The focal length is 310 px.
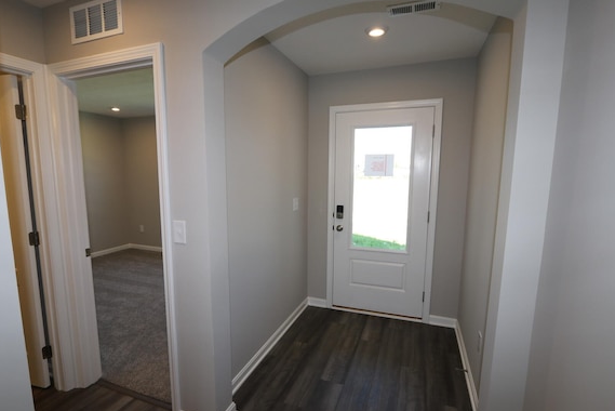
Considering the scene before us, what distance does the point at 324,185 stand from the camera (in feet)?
11.0

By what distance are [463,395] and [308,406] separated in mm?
1086

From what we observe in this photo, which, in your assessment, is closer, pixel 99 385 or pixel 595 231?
pixel 595 231

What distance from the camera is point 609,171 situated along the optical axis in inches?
35.5

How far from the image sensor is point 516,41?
1.32 m

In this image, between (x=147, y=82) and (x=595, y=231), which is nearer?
(x=595, y=231)

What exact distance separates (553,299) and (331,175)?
2.34 meters

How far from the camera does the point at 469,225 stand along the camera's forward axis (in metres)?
2.74

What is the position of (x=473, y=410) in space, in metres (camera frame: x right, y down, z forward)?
(1.07, 1.33, 2.01)

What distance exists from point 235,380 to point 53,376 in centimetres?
132

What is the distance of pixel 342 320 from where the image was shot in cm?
320

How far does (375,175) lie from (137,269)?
3.97 meters

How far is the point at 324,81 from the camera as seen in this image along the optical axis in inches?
128

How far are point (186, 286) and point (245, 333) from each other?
799 mm

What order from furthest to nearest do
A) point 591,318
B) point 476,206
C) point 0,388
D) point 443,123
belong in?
point 443,123
point 476,206
point 591,318
point 0,388

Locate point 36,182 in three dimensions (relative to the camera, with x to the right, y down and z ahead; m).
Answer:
(-1.76, -0.15, 1.91)

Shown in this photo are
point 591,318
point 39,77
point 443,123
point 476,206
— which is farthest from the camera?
point 443,123

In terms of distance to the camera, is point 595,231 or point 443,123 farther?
point 443,123

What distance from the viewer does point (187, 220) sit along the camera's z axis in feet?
5.45

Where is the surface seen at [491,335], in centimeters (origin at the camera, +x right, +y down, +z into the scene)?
(82, 58, 140)

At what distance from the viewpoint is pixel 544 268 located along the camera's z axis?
4.07 ft

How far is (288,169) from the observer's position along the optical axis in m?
2.89

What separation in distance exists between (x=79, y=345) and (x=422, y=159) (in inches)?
126
